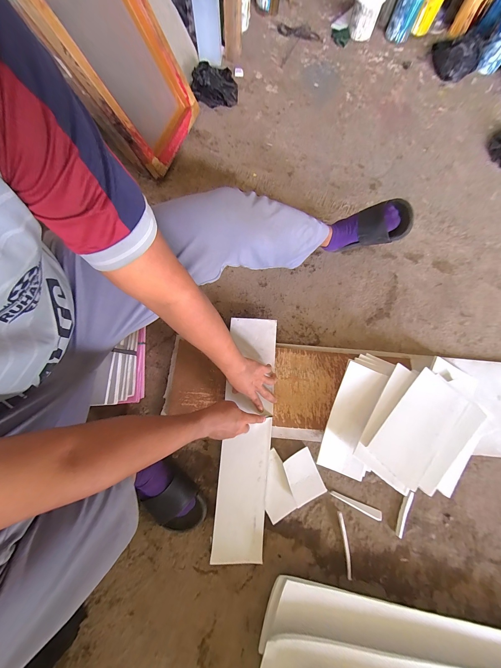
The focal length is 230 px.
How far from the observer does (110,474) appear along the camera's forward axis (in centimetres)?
31.7

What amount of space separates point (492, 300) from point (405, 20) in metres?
1.202

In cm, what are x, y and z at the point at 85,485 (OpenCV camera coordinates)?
(-20.7, 19.1, 29.4)

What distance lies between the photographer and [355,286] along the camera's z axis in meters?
0.783

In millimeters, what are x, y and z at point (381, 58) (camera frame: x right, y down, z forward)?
(552, -1166, 989)

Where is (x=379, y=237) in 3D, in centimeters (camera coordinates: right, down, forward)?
(36.4, -27.1, 65.9)

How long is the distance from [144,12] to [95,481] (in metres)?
1.196

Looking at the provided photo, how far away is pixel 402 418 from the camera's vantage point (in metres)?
0.575

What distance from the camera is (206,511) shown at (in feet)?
1.972

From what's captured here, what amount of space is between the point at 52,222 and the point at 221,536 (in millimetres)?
718

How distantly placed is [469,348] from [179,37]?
1.529 m

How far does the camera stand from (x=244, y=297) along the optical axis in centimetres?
76.7

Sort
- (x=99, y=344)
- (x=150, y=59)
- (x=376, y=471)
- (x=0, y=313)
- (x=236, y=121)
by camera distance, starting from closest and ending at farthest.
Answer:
1. (x=0, y=313)
2. (x=99, y=344)
3. (x=376, y=471)
4. (x=150, y=59)
5. (x=236, y=121)

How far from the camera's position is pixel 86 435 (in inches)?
12.88

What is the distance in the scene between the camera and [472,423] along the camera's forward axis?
573 millimetres

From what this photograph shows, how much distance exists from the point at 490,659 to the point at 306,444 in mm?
547

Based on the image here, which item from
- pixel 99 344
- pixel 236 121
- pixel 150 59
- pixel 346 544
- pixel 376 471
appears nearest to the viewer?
pixel 99 344

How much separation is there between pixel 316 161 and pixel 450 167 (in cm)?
51.7

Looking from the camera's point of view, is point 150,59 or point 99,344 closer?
point 99,344

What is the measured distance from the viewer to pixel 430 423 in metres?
0.571

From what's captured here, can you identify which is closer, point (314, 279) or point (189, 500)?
point (189, 500)

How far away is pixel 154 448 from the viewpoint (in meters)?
0.372

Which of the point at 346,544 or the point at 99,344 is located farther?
the point at 346,544
